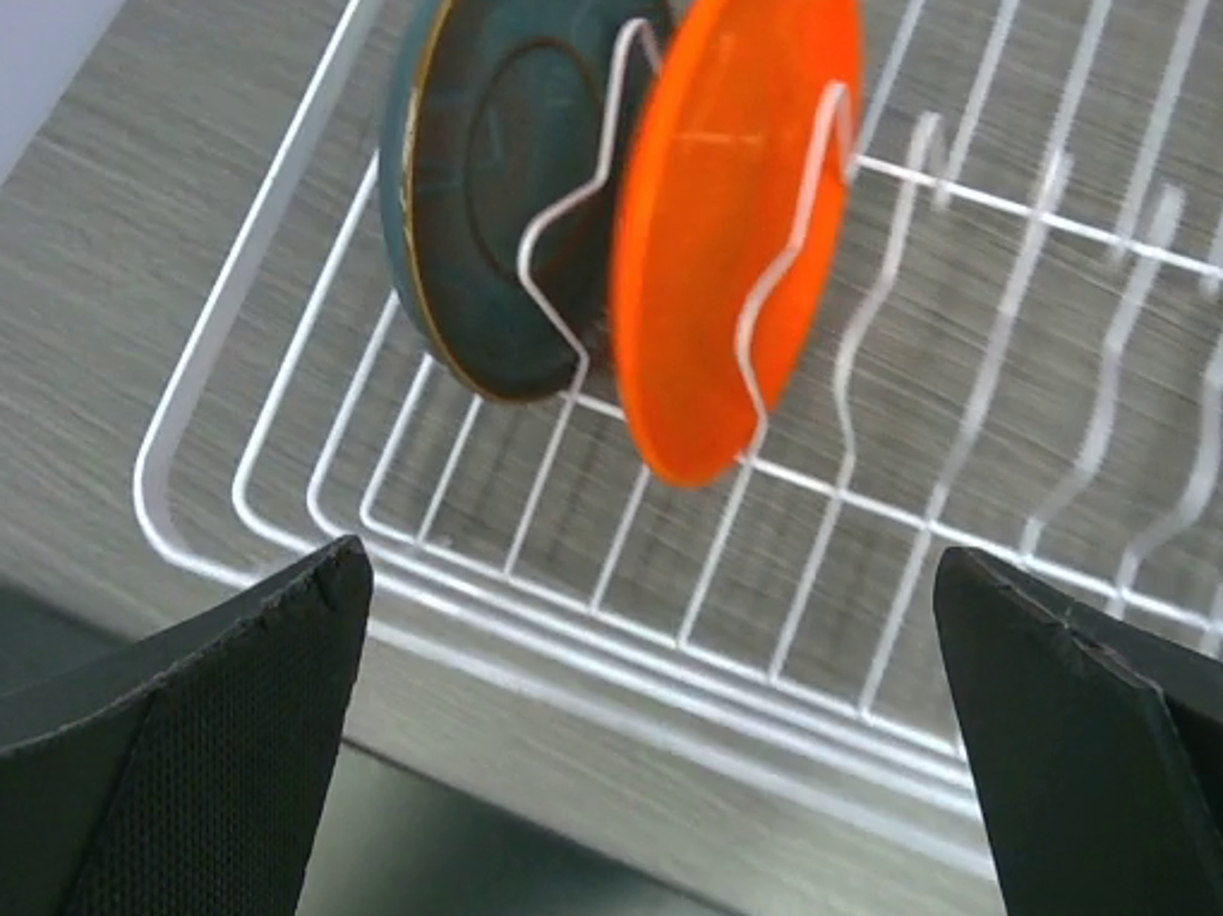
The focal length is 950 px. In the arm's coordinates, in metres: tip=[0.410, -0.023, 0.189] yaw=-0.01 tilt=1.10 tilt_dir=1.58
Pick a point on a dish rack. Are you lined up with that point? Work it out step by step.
Dish rack: at (1113, 353)
Spot straight below the gripper: (683, 619)
Error right in the image ≈ 0.149 m
Error up in the image ≈ 0.088 m
Image right, in the arm's axes = (cos(yaw), sin(yaw)) = (cos(-0.01), sin(-0.01)) = (1.000, -0.010)
Image up, in the arm's axes = (-sin(yaw), cos(yaw)) = (0.010, 1.000)
Move = error right × image right + error up × image up = 0.149 × (1.000, -0.010) + 0.088 × (0.010, 1.000) = (0.150, 0.087) m
Target = tip + move = (0.410, -0.023) + (0.150, 0.087) = (0.560, 0.064) m
Distance to move = √(0.150² + 0.087²) = 0.173 m
Lined up (within 0.02 m)? 0.173 ≥ 0.02, so no
